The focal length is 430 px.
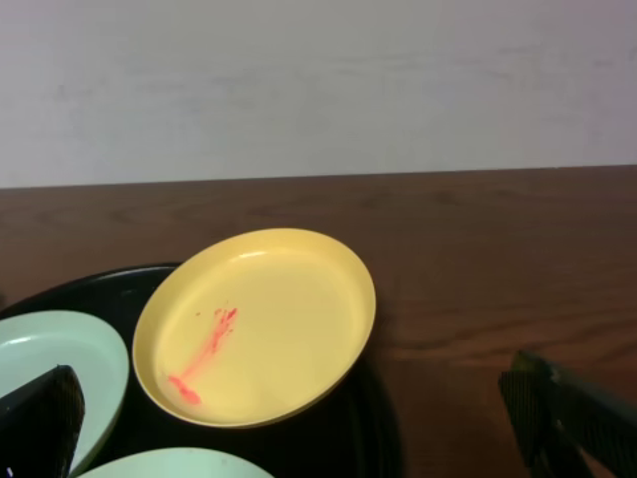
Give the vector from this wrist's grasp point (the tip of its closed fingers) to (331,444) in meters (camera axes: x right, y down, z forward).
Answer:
(0.016, 0.088, 0.163)

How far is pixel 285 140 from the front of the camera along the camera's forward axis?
0.582m

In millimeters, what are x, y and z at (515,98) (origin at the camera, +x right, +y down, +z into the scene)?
(236, -169, 538)

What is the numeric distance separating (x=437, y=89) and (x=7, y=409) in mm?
551

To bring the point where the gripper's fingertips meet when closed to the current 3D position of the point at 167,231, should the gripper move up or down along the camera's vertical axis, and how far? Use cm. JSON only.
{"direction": "up", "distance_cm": 4.3}

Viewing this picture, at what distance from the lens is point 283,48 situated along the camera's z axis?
0.521 metres

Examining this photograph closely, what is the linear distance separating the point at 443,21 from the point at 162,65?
0.346 meters

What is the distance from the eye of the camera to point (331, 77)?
53.6 centimetres

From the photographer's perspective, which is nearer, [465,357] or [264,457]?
[264,457]

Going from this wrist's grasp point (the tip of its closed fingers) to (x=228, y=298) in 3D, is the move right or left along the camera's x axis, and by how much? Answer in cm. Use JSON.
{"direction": "left", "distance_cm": 6.6}

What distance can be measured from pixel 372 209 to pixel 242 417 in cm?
30.9

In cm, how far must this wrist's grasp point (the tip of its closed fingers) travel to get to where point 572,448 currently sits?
5.5

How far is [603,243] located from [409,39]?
29.9cm

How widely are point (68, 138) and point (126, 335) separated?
0.400 meters

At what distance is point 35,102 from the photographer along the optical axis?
1.883ft

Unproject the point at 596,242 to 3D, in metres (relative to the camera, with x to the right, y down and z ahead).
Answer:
(0.264, 0.003, 0.432)

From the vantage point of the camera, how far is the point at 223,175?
24.21 inches

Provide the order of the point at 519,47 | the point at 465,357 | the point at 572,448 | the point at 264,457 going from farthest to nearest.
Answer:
the point at 519,47 > the point at 465,357 > the point at 264,457 > the point at 572,448

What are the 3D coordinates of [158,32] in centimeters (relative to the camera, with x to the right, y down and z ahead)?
(-20.0, -25.8, 51.8)

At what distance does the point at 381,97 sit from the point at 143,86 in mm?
312

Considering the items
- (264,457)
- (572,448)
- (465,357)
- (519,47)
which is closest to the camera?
(572,448)

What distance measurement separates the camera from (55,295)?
367mm

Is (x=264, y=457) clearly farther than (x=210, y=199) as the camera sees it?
No

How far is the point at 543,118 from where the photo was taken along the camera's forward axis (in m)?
0.549

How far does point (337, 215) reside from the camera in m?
0.505

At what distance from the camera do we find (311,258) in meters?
0.368

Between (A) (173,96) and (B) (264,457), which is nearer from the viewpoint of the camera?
(B) (264,457)
